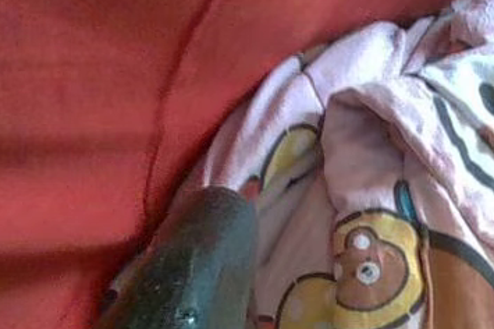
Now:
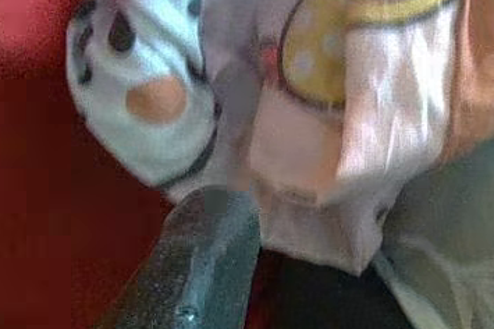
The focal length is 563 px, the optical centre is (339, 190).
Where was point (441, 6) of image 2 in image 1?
[410, 313]
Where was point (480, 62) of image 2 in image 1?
out of view
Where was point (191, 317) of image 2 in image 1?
on the gripper
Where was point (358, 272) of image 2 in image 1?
out of view
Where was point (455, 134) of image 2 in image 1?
out of view
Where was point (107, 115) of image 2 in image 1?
out of view
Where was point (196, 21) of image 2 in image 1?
hidden
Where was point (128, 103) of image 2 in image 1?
out of view
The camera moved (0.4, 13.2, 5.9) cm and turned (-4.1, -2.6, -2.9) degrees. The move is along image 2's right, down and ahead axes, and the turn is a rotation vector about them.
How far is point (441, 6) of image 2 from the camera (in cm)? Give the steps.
Same point in image 1: (410, 313)
Lens distortion: small
Corrected for the turn = (410, 313) rotated by (4.1, 2.6, 2.9) degrees = (430, 276)
Parallax in y = 276 - 6 = 270 px
Pixels from centre = 276 - 190 = 86 px
Depth = (focal length × move down - pixels from centre × move ahead) / parallax = (563 × 13.2 - 86 × 5.9) / 270 = (7431.6 - 507.4) / 270 = 6924.2 / 270 = 25.6 cm
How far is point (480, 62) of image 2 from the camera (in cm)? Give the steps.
Same point in image 1: out of view, so can't triangulate
Depth by eye ≈ 25.3 cm
